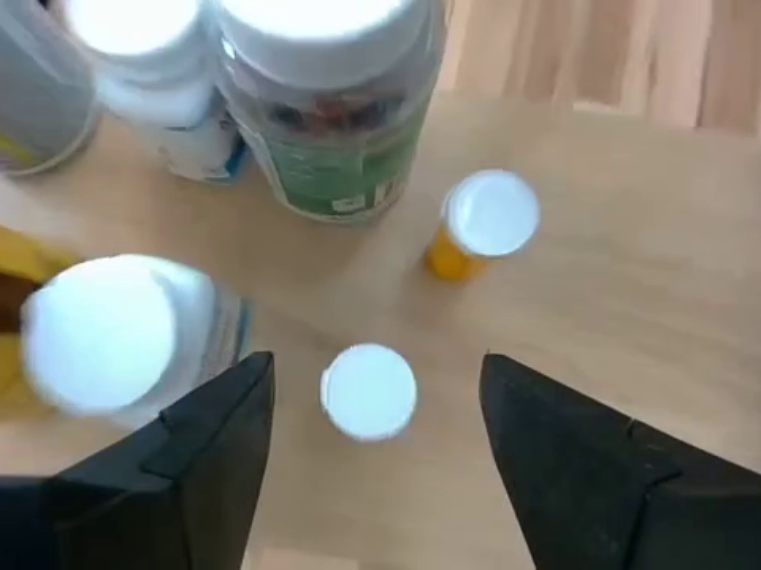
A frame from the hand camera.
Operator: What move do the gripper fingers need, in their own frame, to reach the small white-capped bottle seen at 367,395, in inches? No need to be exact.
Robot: 0 inches left; 1 inch down; 1 inch forward
